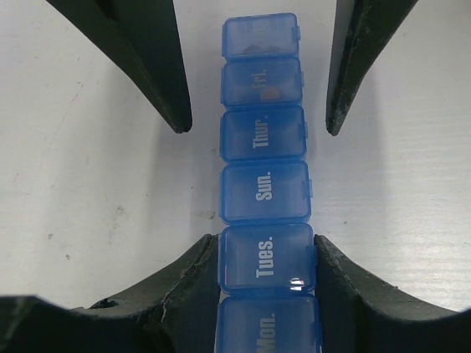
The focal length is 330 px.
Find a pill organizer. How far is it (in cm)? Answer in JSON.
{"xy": [266, 335], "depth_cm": 12.3}
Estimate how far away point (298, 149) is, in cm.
14.6
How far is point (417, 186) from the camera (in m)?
0.160
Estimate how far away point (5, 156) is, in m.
0.192
